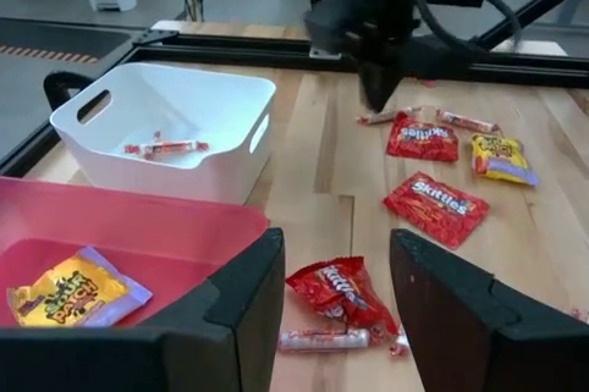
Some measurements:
Is the red candy packet at pixel x=447, y=213 the wrong answer to 'which is more to the left in this image, the red candy packet at pixel x=447, y=213 or the yellow packet at pixel x=81, y=294?'
yes
To check whether a tray fits between them, you run a ruler from the yellow packet at pixel x=81, y=294 toward the red square packet at pixel x=423, y=141. Which way in the picture does it point, right or left?
right
Flicking between left and right images of a stereo camera here, which would appear to jump more: the yellow packet at pixel x=81, y=294 or the red square packet at pixel x=423, y=141?
the yellow packet
To set a sponge in the opposite half of the image from the red candy packet at pixel x=447, y=213, should the robot put it in the right or left half?
left
In a top-to-bottom list of what's in the photo, would the yellow packet at pixel x=81, y=294 be placed ahead of the red candy packet at pixel x=447, y=213?
no
